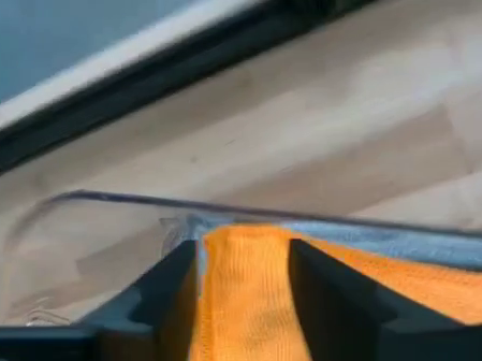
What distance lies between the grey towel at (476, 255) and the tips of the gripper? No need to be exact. 13 centimeters, roughly.
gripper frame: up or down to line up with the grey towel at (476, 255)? It's down in the gripper's frame.
